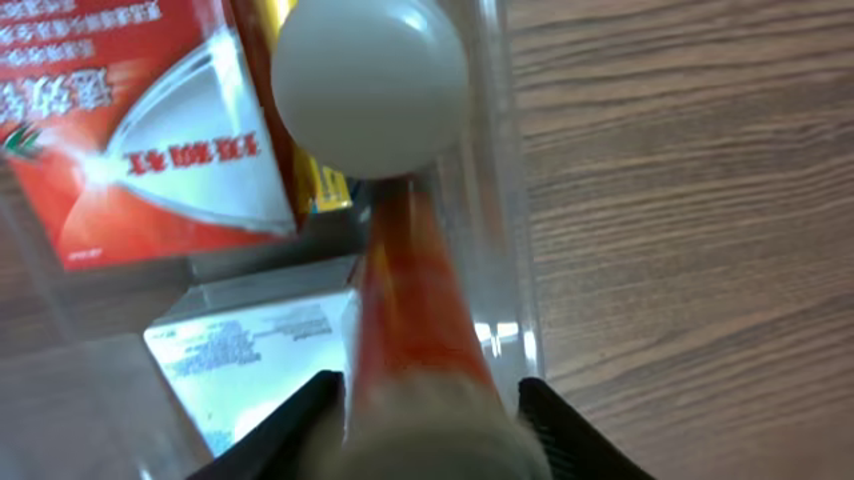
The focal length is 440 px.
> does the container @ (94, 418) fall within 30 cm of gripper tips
Yes
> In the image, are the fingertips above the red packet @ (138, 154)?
No
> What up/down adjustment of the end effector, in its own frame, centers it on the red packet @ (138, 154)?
Up: 4.3 cm
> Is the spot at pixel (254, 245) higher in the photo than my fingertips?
Yes
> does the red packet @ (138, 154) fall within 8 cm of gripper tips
No
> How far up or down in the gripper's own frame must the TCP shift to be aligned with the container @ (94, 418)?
Down: 10.2 cm
